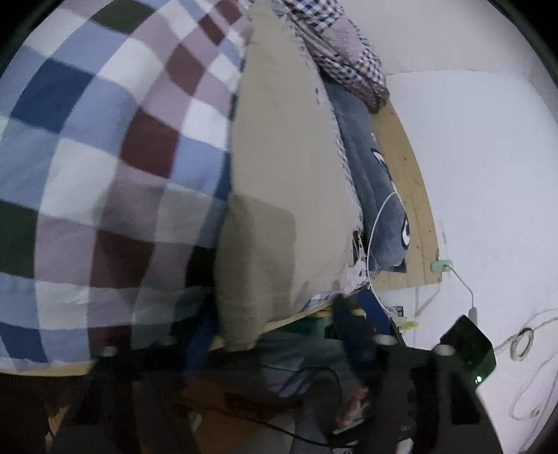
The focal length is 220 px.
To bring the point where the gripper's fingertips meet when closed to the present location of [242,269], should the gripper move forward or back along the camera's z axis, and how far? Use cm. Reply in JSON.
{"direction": "back", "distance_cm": 2.6}

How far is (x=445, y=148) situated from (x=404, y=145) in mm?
302

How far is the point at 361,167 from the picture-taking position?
2.476 feet

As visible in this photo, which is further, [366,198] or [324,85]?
[324,85]

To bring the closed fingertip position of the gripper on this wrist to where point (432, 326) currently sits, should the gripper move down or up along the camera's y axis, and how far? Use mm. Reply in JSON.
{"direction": "down", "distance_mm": 404}

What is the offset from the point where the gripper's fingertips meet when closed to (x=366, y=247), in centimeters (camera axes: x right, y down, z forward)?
(31.6, -1.7, 56.8)

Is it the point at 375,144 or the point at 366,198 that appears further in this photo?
the point at 375,144

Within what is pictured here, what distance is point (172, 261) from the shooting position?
9.1 cm

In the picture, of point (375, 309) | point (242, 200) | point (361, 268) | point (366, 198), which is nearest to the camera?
point (242, 200)

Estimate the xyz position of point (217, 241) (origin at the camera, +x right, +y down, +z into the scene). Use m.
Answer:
(-0.031, -0.001, 0.112)

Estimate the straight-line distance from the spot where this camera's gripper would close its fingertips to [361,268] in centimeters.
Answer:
56.2

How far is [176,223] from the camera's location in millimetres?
86

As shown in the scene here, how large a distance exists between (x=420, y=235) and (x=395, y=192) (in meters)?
0.335

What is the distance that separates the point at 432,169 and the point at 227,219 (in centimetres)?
131.4

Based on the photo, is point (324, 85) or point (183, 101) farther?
point (324, 85)

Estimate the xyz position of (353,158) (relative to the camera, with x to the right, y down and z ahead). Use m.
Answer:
(0.317, -0.338, 0.775)

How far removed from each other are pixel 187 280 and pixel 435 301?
119.1 centimetres

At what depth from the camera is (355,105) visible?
892 mm

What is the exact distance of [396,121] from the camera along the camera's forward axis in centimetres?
100.8

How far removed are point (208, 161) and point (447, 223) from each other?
48.66 inches

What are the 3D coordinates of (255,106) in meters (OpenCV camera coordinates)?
(-0.013, -0.089, 0.121)

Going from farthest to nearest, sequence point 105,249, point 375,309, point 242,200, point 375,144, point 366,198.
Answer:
point 375,144, point 366,198, point 375,309, point 242,200, point 105,249

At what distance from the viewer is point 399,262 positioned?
0.743 m

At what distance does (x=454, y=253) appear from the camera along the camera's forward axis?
0.836 meters

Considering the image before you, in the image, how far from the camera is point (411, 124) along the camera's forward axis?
1012 mm

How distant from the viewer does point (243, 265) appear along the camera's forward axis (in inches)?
4.10

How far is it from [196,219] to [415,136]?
1.429m
